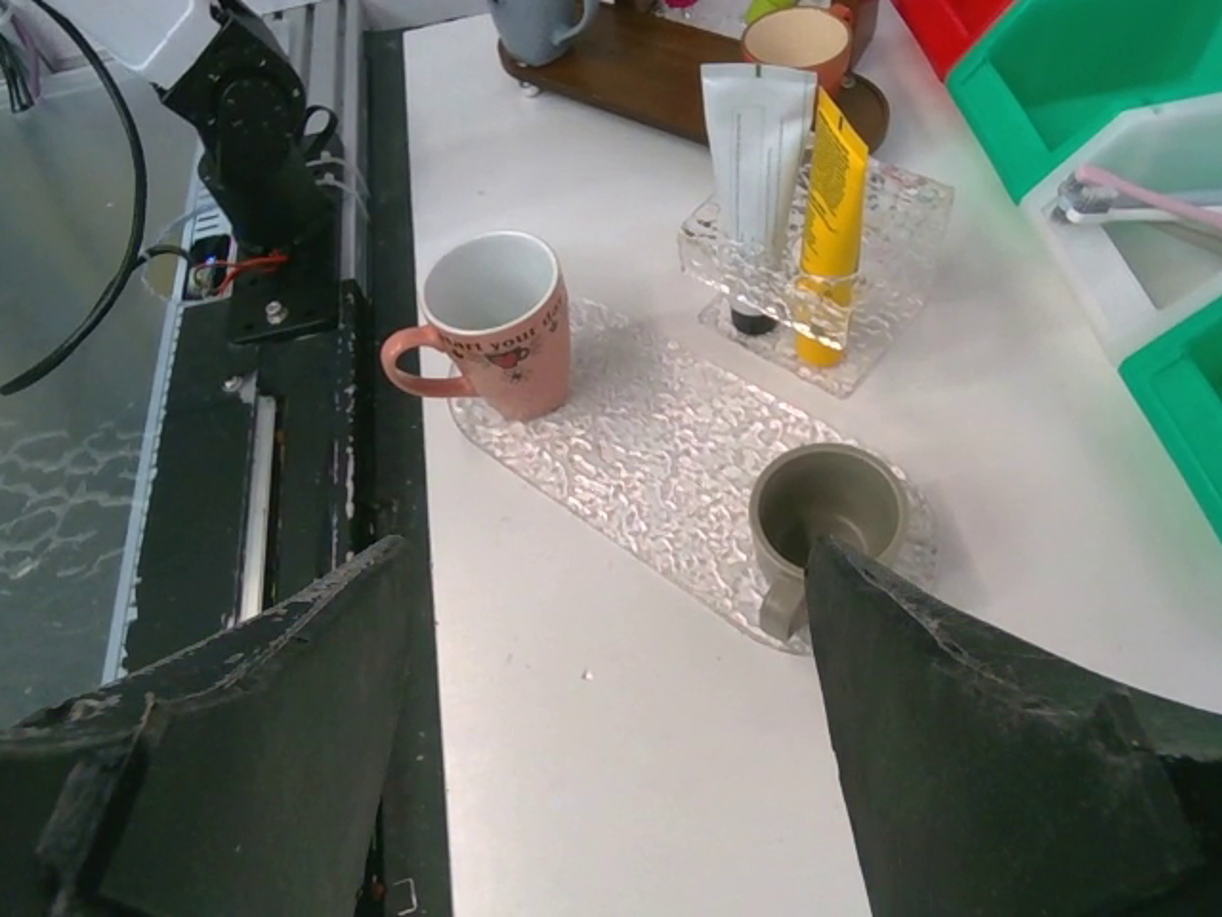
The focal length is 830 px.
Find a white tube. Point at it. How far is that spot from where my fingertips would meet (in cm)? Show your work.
Where the fingertips would meet: pixel (612, 552), depth ≈ 14.9 cm
White tube: pixel (758, 96), depth ≈ 35.4 cm
Ahead = object depth - fingertip depth = 35.4 - 14.9 = 20.5 cm
Right of the fingertips ≈ 6.1 cm
Down from the fingertips ≈ -17.3 cm
Distance = sqrt(ahead^2 + right^2 + down^2) = sqrt(20.5^2 + 6.1^2 + (-17.3)^2) = 27.5 cm
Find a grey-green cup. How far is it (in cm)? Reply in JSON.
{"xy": [825, 491], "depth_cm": 38.0}
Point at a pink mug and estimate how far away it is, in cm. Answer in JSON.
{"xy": [493, 287], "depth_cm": 42.3}
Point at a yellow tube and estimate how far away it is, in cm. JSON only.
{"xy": [831, 249], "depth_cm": 37.9}
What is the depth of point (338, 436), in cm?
47.2
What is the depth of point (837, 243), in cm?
37.4
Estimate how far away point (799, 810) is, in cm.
34.0
